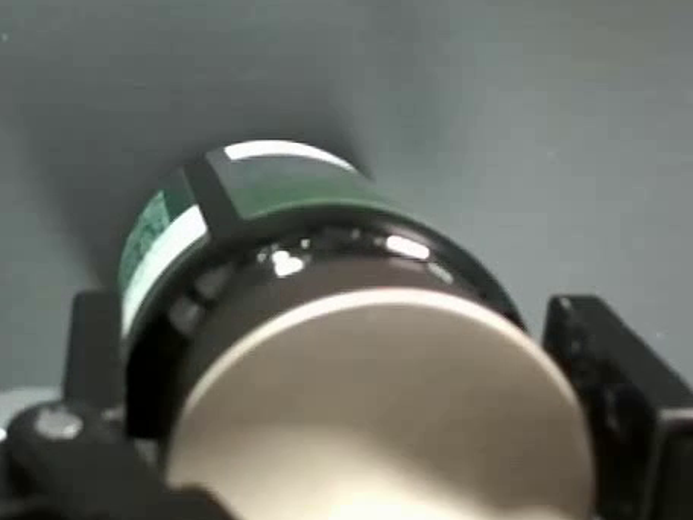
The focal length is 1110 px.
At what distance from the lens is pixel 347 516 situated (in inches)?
5.38

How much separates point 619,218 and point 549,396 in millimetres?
133

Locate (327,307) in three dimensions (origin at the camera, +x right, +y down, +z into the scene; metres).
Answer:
(-0.003, 0.006, 0.132)

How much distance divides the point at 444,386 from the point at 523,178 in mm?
130

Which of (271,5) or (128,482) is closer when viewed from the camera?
(128,482)

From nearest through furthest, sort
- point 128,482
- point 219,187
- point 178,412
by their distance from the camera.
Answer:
point 128,482 → point 178,412 → point 219,187

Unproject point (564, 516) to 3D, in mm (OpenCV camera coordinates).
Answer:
(25, 31, 142)

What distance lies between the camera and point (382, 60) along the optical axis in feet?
0.806

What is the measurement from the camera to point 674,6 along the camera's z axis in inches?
10.07

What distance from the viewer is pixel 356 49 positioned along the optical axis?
0.800 ft

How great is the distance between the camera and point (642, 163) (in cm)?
26.3

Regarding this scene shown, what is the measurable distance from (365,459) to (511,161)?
0.134 meters

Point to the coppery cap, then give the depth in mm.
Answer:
(386, 406), 135 mm

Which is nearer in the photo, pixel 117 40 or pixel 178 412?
pixel 178 412

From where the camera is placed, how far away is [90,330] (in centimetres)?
14.4

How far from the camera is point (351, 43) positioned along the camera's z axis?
0.799 ft

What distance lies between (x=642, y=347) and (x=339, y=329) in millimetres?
43

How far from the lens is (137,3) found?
0.761 feet
